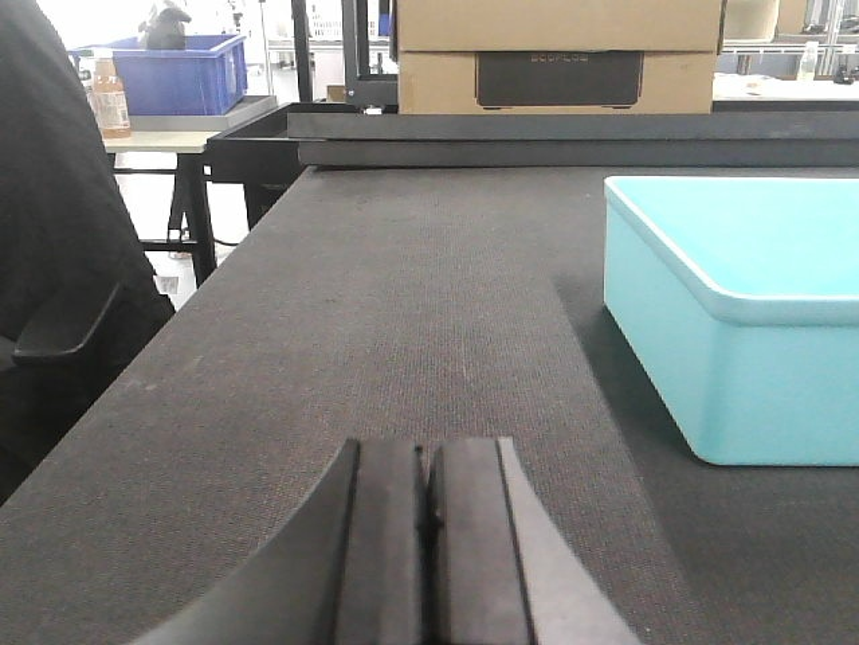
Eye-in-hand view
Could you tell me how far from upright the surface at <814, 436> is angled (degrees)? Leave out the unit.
3
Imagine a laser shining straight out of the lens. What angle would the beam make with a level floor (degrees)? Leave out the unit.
25
